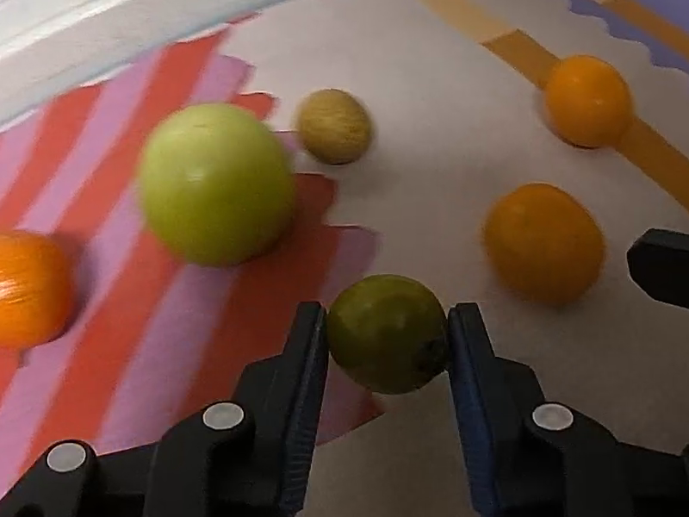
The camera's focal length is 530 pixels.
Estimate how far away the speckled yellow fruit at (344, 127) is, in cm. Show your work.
Actual size: about 2.6 cm
Endpoints: (296, 127), (372, 127)
Size in the image = 372 - 296 = 76 px
Depth = focal length * actual size / size in the image = 530 * 2.6 / 76 = 18.1 cm
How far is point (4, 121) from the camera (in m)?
0.207
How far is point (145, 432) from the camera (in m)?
0.126
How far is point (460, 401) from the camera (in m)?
0.097
